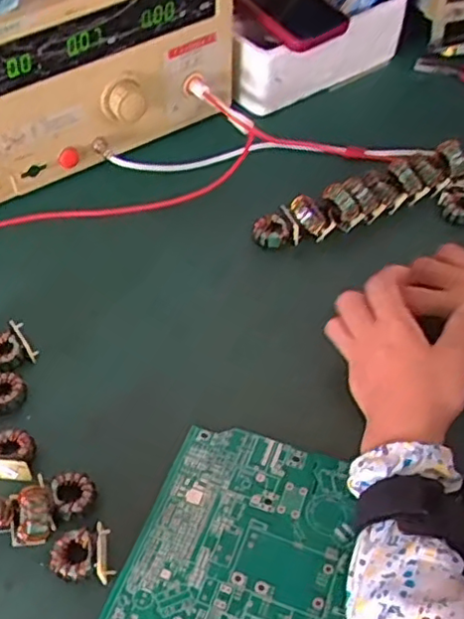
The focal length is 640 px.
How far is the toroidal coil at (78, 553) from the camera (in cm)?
42.6
